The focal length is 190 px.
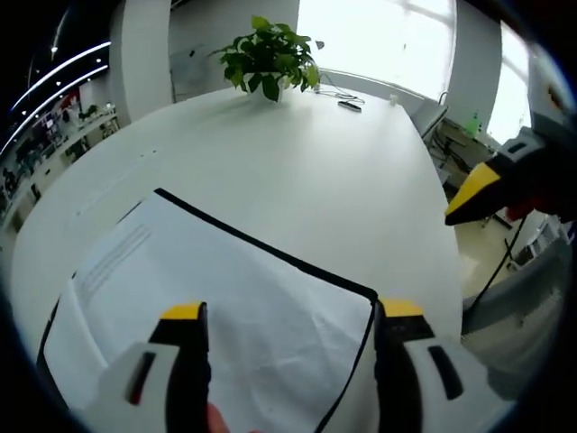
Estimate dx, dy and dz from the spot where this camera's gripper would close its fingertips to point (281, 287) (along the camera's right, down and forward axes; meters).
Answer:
(-0.011, -0.004, 0.025)

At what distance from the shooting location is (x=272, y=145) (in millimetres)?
342

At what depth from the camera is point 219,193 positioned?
0.235 metres

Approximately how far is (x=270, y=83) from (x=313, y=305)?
0.620 meters

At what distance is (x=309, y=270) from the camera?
167mm

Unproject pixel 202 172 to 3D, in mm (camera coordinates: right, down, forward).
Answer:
(-138, -69, 269)

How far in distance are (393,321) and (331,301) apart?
0.223ft

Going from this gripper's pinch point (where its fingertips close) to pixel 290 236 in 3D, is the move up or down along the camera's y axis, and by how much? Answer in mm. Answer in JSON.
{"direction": "up", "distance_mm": 38}

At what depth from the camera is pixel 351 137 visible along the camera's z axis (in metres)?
0.410

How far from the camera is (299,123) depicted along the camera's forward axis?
45.3 centimetres

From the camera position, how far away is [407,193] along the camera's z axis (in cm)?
26.6

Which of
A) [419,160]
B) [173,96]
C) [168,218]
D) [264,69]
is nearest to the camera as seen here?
[168,218]

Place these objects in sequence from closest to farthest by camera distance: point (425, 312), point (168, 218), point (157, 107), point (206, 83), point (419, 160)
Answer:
point (425, 312)
point (168, 218)
point (419, 160)
point (157, 107)
point (206, 83)

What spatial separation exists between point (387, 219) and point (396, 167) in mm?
170

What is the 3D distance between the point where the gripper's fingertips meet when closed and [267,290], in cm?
3.2

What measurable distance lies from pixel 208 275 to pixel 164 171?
23.3cm

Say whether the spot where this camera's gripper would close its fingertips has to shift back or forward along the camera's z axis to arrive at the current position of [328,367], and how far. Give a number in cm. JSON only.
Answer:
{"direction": "back", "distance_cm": 1.9}

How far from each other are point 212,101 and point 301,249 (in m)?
0.843

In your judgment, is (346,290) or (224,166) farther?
(224,166)

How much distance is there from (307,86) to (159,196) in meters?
0.673

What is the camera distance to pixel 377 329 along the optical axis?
77 millimetres

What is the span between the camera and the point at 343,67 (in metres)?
1.594

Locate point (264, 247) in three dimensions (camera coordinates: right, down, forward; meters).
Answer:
(-0.025, 0.030, 0.181)

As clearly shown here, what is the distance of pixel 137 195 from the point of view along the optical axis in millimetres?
226

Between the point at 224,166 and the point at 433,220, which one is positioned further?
the point at 224,166

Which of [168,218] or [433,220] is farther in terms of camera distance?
[433,220]

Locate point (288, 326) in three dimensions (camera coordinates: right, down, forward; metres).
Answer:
(-0.001, 0.078, 0.119)
